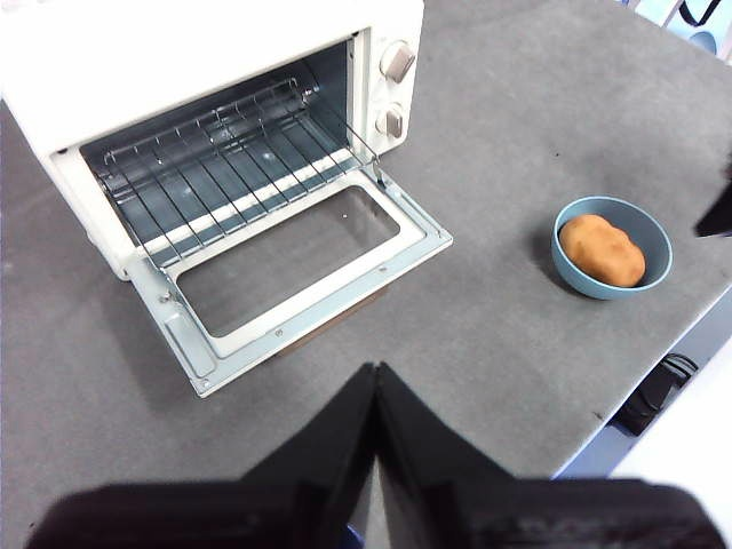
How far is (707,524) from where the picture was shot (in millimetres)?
52

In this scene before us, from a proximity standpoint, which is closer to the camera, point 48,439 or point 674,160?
point 48,439

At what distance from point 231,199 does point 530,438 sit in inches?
15.46

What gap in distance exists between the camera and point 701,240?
2.036ft

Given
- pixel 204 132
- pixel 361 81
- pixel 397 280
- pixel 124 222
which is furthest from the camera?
pixel 204 132

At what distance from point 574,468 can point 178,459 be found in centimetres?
35.3

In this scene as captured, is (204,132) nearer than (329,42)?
No

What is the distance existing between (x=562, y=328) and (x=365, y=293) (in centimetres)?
21.4

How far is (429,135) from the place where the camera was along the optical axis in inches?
27.29

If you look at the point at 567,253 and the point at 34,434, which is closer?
the point at 34,434

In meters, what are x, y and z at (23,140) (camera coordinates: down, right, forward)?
(-0.168, -0.435, 0.646)

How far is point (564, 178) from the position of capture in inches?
26.13

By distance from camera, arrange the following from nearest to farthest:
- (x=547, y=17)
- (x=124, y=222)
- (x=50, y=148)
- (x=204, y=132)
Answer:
(x=50, y=148)
(x=124, y=222)
(x=204, y=132)
(x=547, y=17)

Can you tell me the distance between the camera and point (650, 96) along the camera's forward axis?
0.758m

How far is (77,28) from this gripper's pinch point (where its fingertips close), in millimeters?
373

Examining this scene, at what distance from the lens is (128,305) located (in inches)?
21.01

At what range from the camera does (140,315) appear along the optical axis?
0.529 meters

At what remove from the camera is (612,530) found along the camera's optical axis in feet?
0.168

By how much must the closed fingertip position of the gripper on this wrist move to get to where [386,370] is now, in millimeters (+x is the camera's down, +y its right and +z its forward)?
(-7, 2, 3)

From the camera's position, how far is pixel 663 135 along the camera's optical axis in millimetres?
715

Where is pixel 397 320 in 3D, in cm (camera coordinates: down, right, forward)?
(4.8, 2.4, 54.1)

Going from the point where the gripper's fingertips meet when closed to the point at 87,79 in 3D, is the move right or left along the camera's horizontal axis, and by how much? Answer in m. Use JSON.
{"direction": "left", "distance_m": 0.206}

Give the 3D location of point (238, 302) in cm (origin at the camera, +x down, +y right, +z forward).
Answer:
(2.8, -14.2, 54.3)

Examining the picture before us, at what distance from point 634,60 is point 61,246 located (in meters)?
0.833

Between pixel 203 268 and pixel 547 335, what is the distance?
0.372 meters

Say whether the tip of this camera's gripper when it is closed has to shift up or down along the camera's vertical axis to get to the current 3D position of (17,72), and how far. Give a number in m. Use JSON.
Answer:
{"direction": "up", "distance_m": 0.168}

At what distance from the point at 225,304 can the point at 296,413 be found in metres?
0.140
